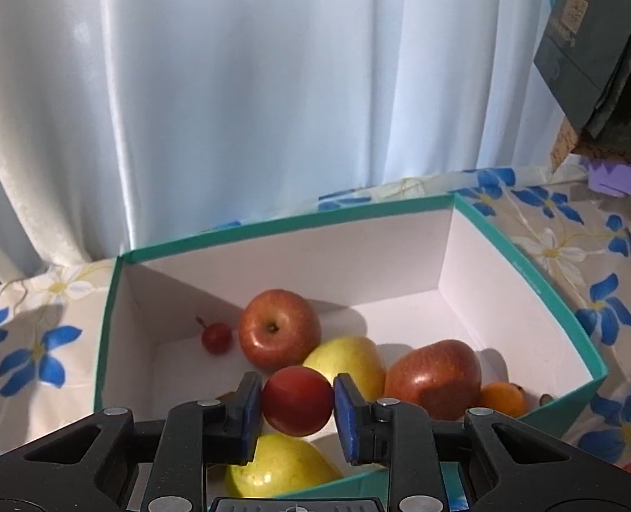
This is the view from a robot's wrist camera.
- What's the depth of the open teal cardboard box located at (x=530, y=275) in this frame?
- 27.1 cm
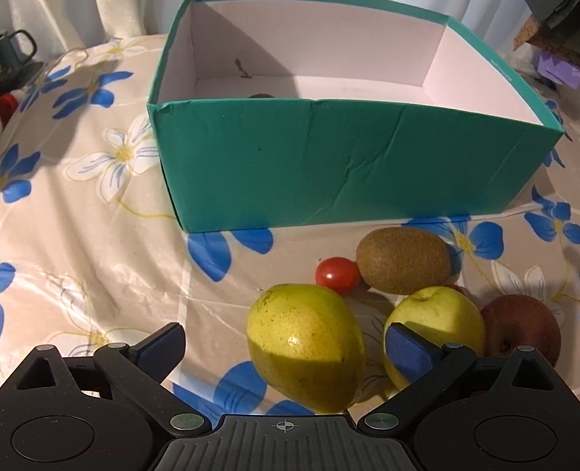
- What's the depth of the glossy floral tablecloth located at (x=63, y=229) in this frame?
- 21.4 cm
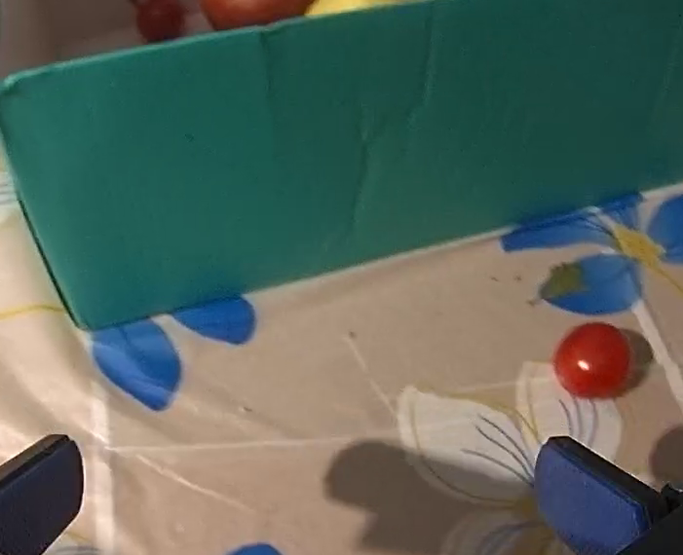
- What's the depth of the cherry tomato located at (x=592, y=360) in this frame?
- 22.6 cm
